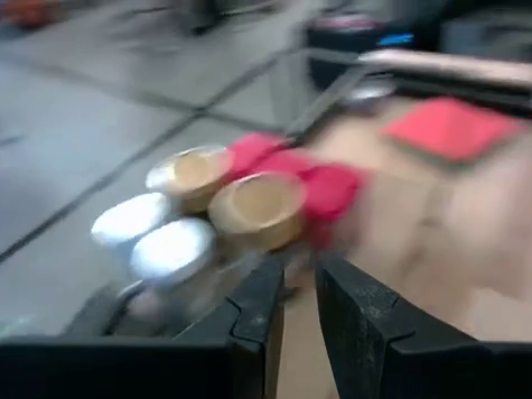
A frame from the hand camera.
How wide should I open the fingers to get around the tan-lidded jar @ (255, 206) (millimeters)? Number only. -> 65
